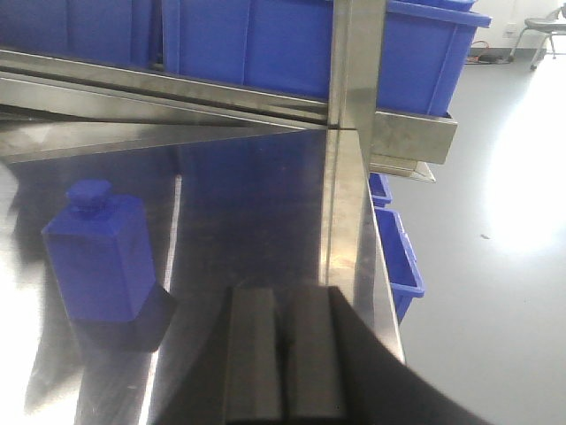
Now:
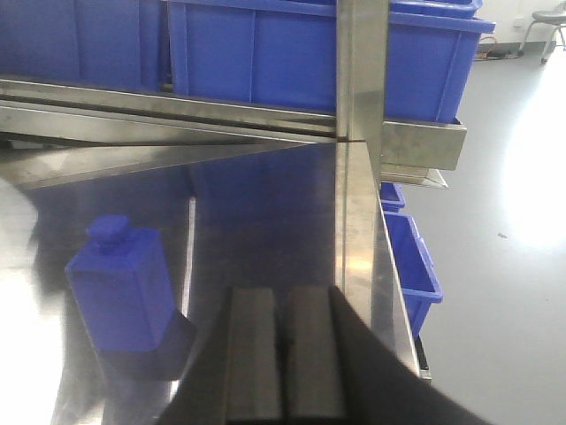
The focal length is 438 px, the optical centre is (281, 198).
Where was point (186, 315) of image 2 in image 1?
[167, 289]
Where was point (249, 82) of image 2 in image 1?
[242, 65]
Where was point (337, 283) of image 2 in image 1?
[322, 264]
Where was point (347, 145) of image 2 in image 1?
[338, 132]
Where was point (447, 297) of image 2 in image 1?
[429, 292]
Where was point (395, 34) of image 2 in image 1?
[390, 22]
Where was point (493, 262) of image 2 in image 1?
[474, 262]
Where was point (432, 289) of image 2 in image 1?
[415, 284]
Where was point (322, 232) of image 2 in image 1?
[309, 214]
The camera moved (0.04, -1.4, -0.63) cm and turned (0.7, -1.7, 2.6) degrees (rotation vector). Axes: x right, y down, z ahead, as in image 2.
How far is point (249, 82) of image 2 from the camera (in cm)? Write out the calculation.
In image 1: (242, 65)
Lens distortion: small
With the camera's turn undone = (242, 65) rotated by (-0.7, 1.7, -2.6) degrees = (249, 73)
Shift in y = 73 − 82 = -9 px, too small to triangulate
Depth by eye ≈ 69.9 cm
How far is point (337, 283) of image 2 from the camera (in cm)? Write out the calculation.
In image 1: (322, 264)
Lens distortion: small
With the camera's turn undone = (322, 264) rotated by (-0.7, 1.7, -2.6) degrees = (338, 267)
Shift in y = 267 − 283 = -16 px
Pixels from centre = 267 − 198 = 69 px
Depth = (focal length × move down − pixels from centre × move ahead) ÷ shift = (438 × (-1.4) − 69 × (-0.63)) ÷ (-16) = (-613.2 − (-43.47)) ÷ (-16) = -569.73 ÷ (-16) = 35.6 cm
